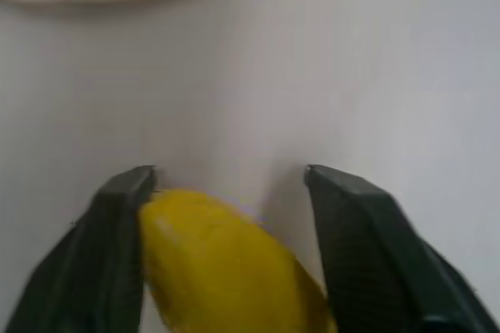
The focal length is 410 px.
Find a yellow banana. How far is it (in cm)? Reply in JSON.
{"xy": [228, 299], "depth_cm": 7.3}
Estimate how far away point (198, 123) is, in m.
0.109
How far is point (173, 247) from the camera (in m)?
0.077
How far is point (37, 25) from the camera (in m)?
0.105
